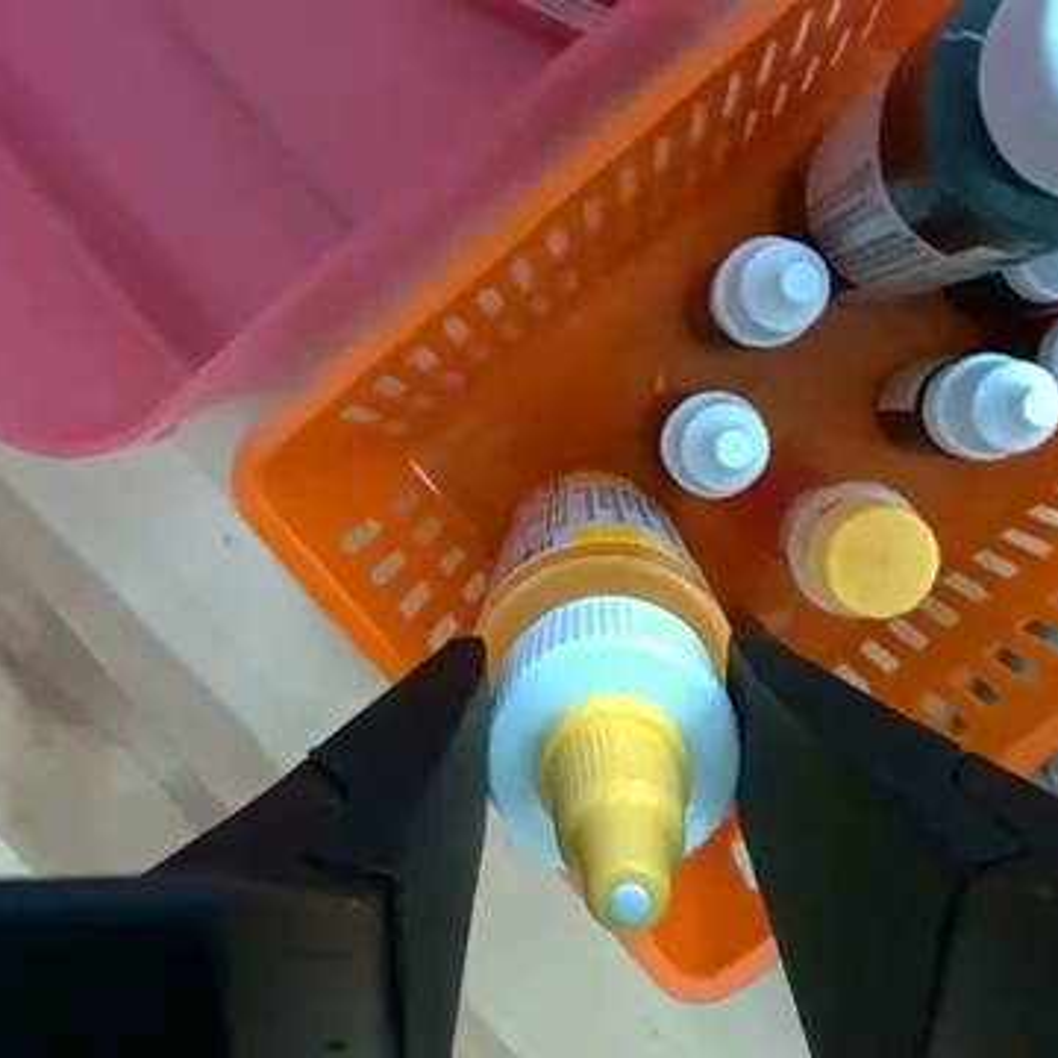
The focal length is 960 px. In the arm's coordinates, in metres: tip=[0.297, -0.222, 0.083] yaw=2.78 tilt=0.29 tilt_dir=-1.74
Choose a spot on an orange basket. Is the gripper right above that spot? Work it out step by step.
Orange basket: pixel (480, 468)
Going straight down, the gripper lands at: (628, 689)
Error right in the picture ≈ -0.027 m
Error up in the picture ≈ 0.023 m
Picture right, in the arm's axes = (cos(yaw), sin(yaw)) = (cos(2.78), sin(2.78)) = (-0.935, 0.354)
Picture up, in the arm's axes = (-sin(yaw), cos(yaw)) = (-0.354, -0.935)
Move = error right × picture right + error up × picture up = -0.027 × (-0.935, 0.354) + 0.023 × (-0.354, -0.935) = (0.017, -0.031) m
Target = tip + move = (0.297, -0.222) + (0.017, -0.031) = (0.314, -0.253) m
Distance to move = √(0.017² + (-0.031)²) = 0.035 m
Lined up (within 0.02 m)? 0.035 ≥ 0.02, so no
